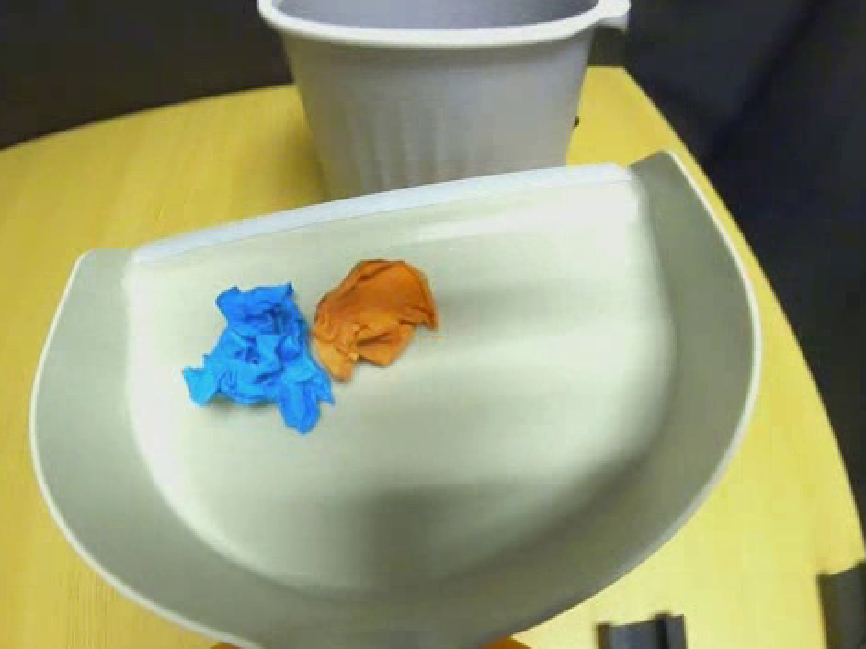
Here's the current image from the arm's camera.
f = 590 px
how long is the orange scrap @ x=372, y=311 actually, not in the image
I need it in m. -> 0.044
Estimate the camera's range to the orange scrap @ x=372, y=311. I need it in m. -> 0.176
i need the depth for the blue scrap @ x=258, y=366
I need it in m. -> 0.178
